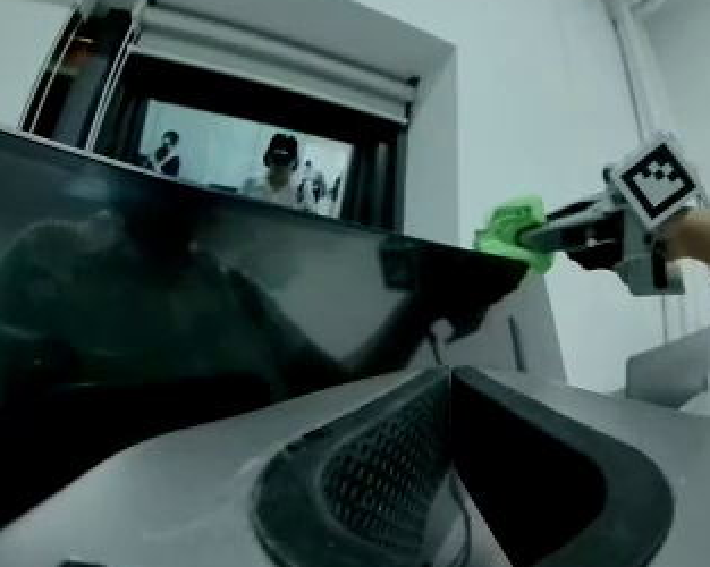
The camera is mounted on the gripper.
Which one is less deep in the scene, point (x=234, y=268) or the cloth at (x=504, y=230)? Point (x=234, y=268)
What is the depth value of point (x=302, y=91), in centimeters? 74.9 centimeters
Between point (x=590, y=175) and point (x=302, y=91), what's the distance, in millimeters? 887 millimeters
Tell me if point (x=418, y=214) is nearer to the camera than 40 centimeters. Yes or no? No
